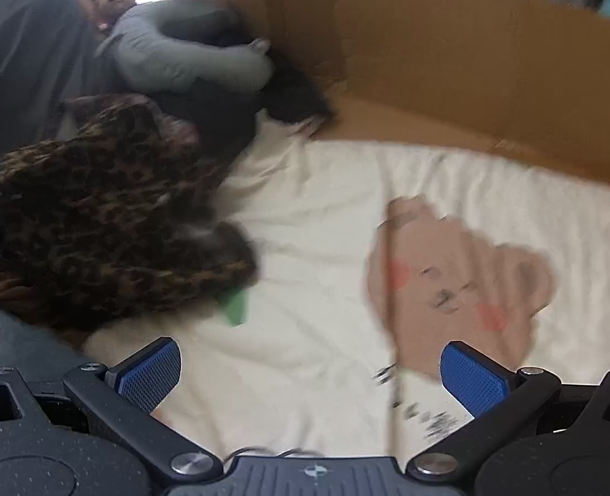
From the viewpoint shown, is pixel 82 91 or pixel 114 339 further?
pixel 82 91

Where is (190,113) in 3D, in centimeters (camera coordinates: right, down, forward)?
(-15.9, -18.6, 54.1)

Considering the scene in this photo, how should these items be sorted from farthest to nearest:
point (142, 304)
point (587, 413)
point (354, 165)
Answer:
point (354, 165) → point (142, 304) → point (587, 413)

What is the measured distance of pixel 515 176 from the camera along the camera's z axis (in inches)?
18.15

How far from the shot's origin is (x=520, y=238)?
1.313 feet

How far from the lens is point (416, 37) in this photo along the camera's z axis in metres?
0.537

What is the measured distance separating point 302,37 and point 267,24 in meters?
0.075

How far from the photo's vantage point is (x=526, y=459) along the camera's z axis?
5.1 cm

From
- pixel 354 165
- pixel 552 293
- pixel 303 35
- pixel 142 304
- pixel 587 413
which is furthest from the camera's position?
pixel 303 35

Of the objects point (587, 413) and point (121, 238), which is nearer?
point (587, 413)

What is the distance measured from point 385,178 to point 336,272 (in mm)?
151

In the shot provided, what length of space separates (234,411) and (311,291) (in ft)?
0.466

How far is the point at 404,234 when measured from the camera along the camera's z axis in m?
0.439

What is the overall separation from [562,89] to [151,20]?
0.645 meters

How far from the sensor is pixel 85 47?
0.565 metres

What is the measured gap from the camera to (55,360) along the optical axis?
1.177 feet

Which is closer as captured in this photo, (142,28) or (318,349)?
(318,349)

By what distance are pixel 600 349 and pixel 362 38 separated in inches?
22.01

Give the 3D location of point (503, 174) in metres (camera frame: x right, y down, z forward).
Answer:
(0.246, -0.091, 0.469)

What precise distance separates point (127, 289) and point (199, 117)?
0.266m

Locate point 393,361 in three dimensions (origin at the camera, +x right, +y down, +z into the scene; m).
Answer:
(0.076, 0.098, 0.344)

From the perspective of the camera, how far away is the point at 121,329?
1.404 feet

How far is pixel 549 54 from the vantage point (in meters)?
0.404
